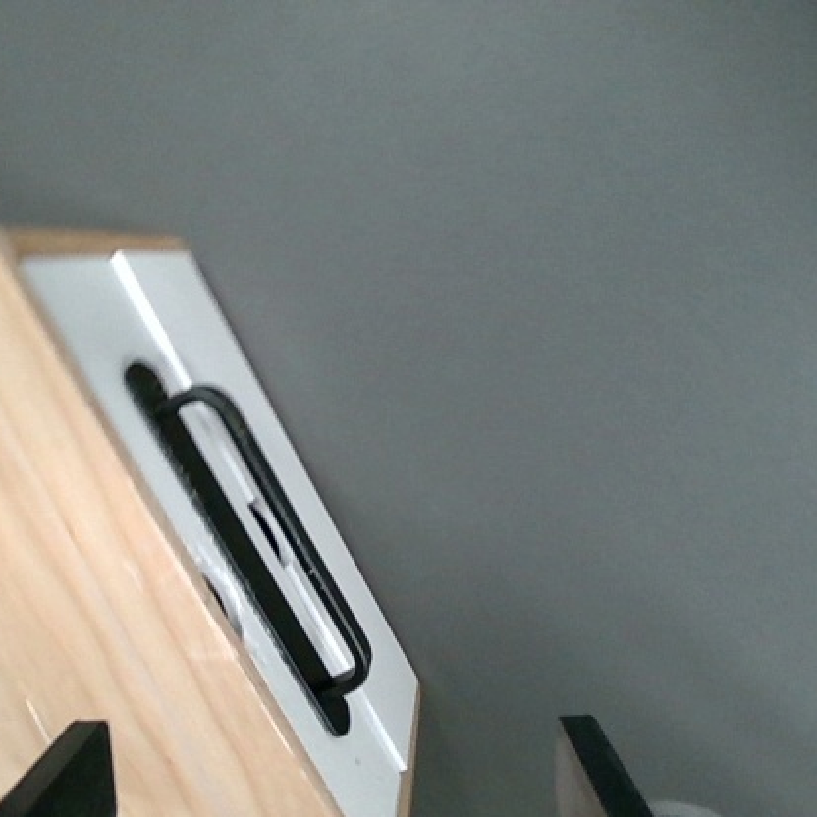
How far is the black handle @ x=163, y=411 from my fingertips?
21.7 cm
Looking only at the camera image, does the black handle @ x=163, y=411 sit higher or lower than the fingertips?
higher
